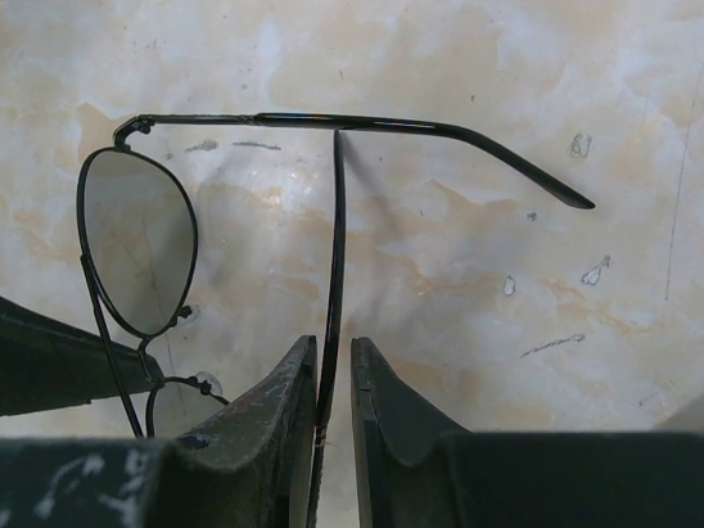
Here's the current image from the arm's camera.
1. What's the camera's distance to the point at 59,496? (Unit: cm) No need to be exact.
About 3 cm.
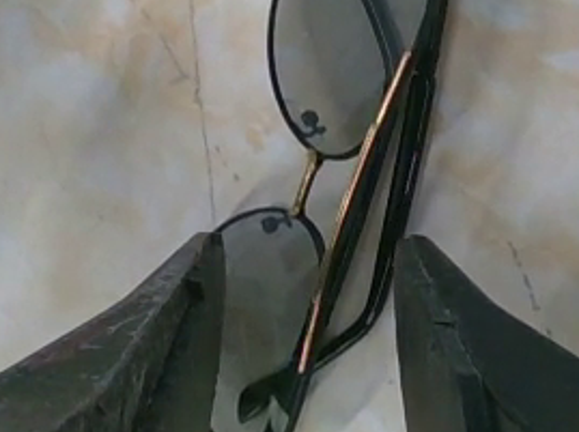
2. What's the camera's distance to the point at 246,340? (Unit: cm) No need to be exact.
About 22 cm.
